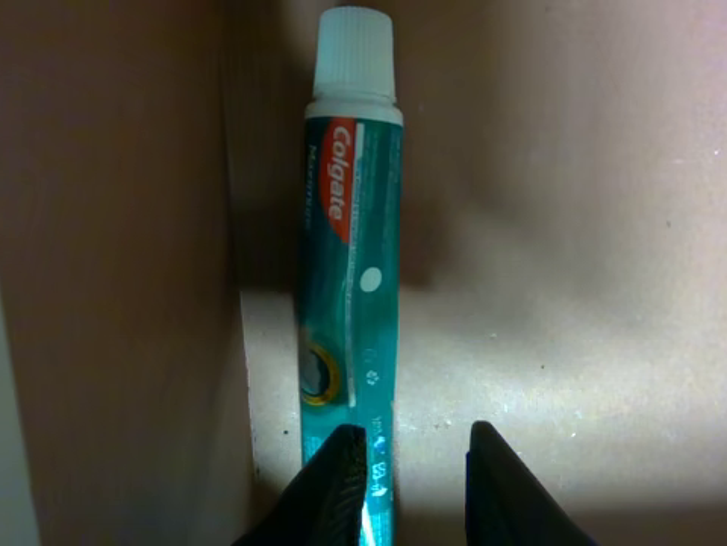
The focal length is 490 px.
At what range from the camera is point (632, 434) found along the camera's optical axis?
133 millimetres

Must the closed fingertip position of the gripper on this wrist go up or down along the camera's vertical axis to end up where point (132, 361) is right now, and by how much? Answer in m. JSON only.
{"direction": "up", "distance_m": 0.021}

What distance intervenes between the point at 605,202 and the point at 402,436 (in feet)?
0.270

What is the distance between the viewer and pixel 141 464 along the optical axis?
73 millimetres

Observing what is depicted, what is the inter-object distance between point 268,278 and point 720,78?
0.412 ft

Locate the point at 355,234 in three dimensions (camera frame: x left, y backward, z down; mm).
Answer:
(1, -103, -8)

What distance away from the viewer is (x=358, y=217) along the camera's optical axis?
0.102 meters

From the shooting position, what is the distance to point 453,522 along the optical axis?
5.43 inches

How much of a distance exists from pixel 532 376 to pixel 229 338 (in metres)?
0.079

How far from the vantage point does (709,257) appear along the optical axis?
4.89 inches

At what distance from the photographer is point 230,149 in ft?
0.400

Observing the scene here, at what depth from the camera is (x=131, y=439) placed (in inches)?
2.76

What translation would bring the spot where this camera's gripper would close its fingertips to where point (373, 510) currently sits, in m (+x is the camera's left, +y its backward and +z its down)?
(0.004, -0.022, 0.023)

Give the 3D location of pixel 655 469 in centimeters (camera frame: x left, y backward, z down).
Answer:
(-8.4, -13.5, 5.7)

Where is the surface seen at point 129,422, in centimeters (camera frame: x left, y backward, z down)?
(3.2, -7.0, 2.0)

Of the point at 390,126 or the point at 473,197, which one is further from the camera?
the point at 473,197

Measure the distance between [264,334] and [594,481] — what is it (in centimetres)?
10.2

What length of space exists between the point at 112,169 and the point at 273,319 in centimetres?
6.7

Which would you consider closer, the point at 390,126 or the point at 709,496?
the point at 390,126

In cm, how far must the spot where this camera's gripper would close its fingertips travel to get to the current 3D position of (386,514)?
3.6

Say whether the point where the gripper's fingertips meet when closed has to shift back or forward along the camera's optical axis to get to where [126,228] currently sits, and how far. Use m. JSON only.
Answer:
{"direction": "back", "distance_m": 0.024}

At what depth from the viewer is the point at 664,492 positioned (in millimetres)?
136

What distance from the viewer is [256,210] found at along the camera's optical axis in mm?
124

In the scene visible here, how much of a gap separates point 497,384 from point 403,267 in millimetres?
41
